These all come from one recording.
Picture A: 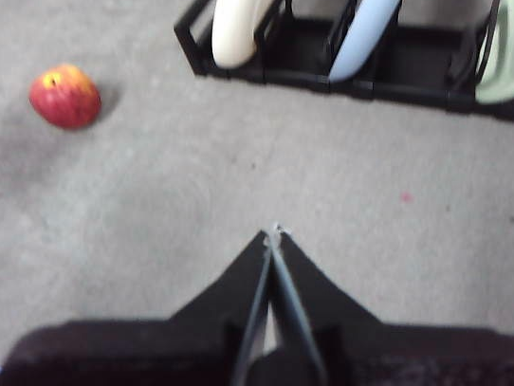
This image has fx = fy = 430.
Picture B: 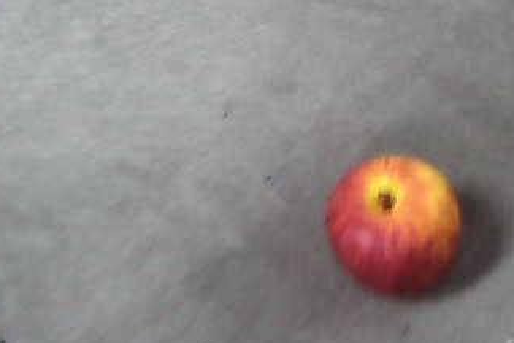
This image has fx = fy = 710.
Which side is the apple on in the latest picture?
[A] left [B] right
B
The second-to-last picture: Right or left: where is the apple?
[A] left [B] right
A
